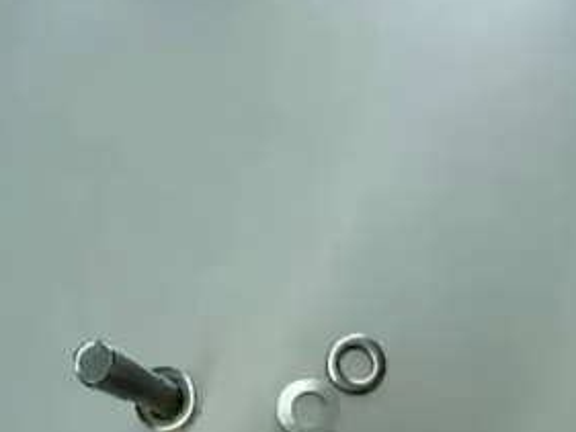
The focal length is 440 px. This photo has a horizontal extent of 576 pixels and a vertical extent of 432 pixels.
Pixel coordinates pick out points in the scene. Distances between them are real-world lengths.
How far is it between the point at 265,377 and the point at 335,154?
9.3cm

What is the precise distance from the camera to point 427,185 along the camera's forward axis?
0.171 metres

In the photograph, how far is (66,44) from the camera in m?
0.223

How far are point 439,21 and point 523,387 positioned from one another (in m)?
0.212

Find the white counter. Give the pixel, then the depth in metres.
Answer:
(251, 111), 0.188 metres

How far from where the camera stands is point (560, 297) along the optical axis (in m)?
0.148

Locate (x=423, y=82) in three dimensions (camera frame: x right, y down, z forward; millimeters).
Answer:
(65, -69, 204)

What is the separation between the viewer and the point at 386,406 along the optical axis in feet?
0.416

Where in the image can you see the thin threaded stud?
(128,383)

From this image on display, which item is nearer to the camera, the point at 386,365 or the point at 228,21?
the point at 386,365

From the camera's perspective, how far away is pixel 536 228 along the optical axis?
0.164m

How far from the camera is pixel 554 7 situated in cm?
28.0

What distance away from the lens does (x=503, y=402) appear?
0.418 ft

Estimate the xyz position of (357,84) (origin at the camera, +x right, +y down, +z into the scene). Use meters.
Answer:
(0.032, -0.064, 0.200)

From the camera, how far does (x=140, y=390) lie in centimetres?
8.9

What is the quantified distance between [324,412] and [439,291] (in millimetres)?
60

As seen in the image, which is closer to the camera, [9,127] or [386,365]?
[386,365]
